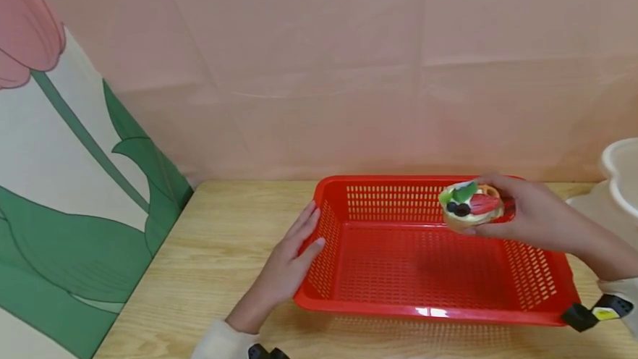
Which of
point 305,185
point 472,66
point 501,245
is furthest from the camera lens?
point 305,185

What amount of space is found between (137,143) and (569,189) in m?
0.808

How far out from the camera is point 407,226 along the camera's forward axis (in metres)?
0.617

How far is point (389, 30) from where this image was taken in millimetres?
476

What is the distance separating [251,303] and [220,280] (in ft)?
0.667

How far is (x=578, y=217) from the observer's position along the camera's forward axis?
329mm

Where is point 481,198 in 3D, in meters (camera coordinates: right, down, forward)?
(0.195, 0.026, 0.399)

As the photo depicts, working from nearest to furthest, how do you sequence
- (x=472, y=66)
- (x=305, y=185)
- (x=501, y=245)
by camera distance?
(x=472, y=66)
(x=501, y=245)
(x=305, y=185)

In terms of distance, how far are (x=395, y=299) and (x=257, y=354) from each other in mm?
221

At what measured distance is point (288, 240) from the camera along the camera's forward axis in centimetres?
47.1

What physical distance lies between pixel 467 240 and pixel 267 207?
0.394m

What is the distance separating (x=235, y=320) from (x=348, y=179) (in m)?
0.301

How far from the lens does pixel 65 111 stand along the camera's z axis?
50.9 cm

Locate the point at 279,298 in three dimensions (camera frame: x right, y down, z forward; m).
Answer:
(-0.049, 0.164, 0.417)

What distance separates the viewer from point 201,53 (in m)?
0.540

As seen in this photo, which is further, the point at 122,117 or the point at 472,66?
the point at 122,117

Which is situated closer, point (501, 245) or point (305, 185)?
point (501, 245)

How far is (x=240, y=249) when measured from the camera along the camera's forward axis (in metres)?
0.635

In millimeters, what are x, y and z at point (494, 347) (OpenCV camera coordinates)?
(238, 254, 435)

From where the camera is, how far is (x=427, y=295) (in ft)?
1.650

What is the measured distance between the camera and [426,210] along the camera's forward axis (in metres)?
0.610

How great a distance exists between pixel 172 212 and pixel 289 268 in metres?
0.393
